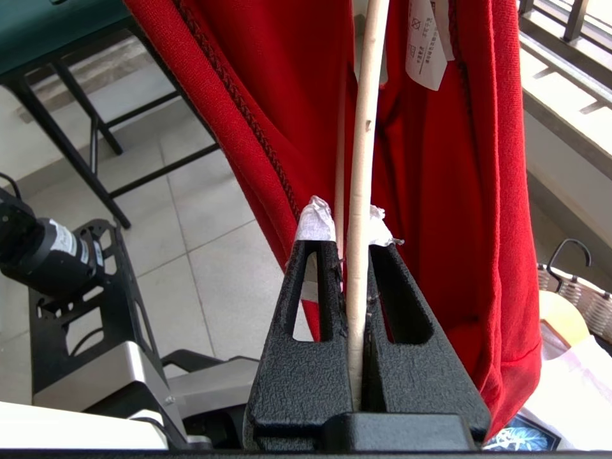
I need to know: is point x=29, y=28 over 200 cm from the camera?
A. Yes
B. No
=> B. No
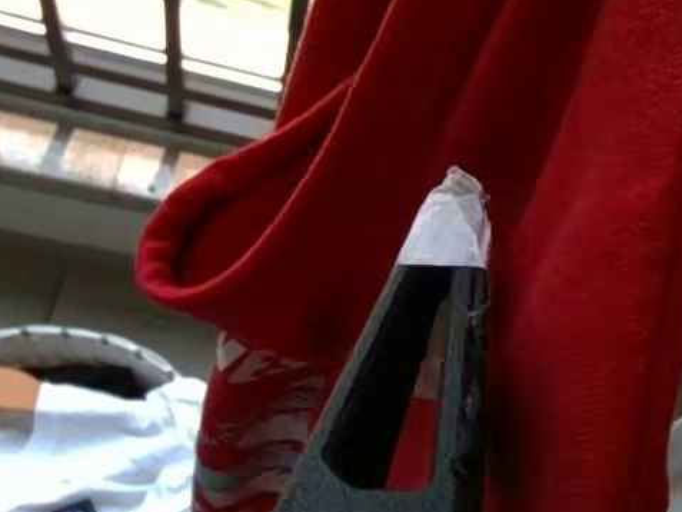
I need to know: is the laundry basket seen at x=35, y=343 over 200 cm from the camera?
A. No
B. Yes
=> A. No
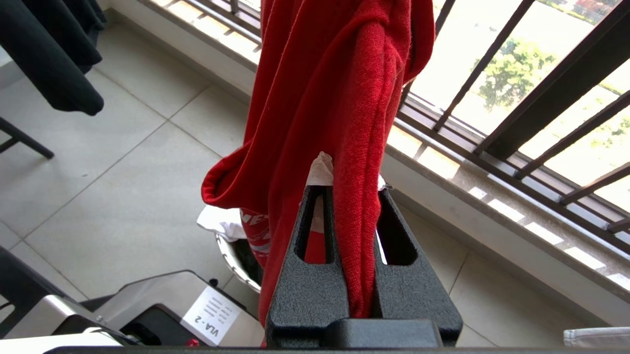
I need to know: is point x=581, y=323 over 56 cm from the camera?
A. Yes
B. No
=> A. Yes
